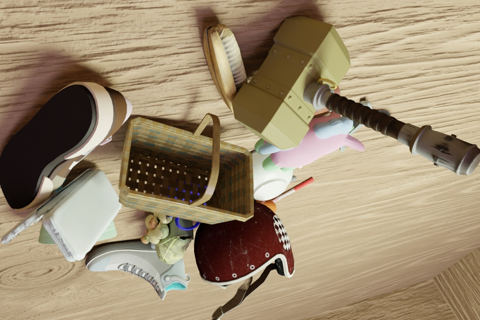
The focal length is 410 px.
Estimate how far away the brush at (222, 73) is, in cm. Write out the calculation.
Edges: (204, 29), (232, 112)
Real size across the line of sight ≈ 14.0 cm
Apparent size = √((232 - 204)² + (112 - 29)²) = 88 px
Distance from the camera = focal length × real size / apparent size = 410 × 14.0 / 88 = 65.2 cm
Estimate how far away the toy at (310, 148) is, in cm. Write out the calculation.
Edges: (256, 153), (353, 128)
Real size across the line of sight ≈ 20.0 cm
Apparent size = √((353 - 256)² + (153 - 128)²) = 100 px
Distance from the camera = focal length × real size / apparent size = 410 × 20.0 / 100 = 82.0 cm
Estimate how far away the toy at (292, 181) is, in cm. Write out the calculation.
Edges: (264, 201), (295, 176)
Real size across the line of sight ≈ 10.3 cm
Apparent size = √((295 - 264)² + (201 - 176)²) = 40 px
Distance from the camera = focal length × real size / apparent size = 410 × 10.3 / 40 = 105.6 cm
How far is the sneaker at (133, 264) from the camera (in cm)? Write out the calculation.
Edges: (94, 249), (187, 286)
Real size across the line of sight ≈ 26.2 cm
Apparent size = √((187 - 94)² + (286 - 249)²) = 100 px
Distance from the camera = focal length × real size / apparent size = 410 × 26.2 / 100 = 107.4 cm
